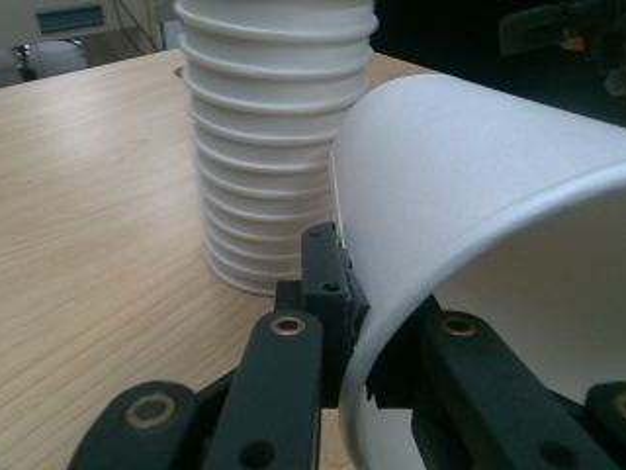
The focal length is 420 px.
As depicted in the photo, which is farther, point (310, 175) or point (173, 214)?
point (173, 214)

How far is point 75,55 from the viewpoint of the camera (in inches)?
78.79

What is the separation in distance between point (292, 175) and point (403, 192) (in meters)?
0.11

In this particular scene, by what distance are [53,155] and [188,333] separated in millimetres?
217

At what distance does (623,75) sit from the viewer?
0.971 ft

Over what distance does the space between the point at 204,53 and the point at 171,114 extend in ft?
0.84

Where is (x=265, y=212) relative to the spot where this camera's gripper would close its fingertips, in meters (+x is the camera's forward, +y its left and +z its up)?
(0.094, 0.031, 0.017)

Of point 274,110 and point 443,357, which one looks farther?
point 274,110

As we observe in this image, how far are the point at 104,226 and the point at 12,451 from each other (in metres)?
0.14

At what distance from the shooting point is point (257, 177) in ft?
0.64

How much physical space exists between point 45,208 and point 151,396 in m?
0.28

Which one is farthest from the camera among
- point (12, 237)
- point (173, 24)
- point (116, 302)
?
point (173, 24)

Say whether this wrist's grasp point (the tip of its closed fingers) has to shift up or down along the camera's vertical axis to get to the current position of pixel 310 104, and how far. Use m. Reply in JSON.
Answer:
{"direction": "up", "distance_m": 0.061}

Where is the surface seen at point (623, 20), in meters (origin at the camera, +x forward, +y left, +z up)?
(0.276, -0.199, 0.138)

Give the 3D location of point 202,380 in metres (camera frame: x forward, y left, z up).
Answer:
(0.199, 0.053, -0.069)

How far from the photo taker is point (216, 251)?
0.24 meters

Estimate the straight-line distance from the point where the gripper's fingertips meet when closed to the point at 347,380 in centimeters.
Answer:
4.1

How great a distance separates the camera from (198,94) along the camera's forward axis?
181 millimetres

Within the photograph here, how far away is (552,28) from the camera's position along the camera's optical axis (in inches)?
11.32

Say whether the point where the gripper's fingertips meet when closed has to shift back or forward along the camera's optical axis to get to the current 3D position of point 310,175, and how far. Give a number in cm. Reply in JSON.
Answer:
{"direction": "forward", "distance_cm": 8.7}

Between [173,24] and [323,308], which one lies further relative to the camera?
[173,24]

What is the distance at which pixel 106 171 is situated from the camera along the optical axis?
0.32 meters

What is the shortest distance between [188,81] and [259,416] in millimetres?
168

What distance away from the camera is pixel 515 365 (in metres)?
0.06

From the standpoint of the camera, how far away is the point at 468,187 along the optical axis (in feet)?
0.24

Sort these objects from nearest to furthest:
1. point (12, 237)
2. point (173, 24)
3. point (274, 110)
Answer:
point (274, 110) → point (12, 237) → point (173, 24)

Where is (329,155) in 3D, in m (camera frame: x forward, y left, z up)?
(0.194, -0.007, 0.036)
